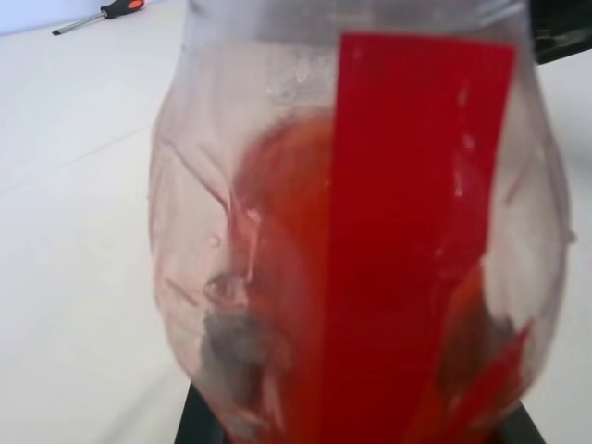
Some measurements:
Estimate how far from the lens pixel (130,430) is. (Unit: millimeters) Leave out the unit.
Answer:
132
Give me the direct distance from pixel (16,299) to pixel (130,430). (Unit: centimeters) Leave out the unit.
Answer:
9.4
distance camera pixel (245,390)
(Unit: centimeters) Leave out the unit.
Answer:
7.8
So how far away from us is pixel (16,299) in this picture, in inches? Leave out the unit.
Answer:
6.8
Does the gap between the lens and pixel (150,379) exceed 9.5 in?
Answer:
nope
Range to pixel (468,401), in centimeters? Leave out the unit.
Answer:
6.4
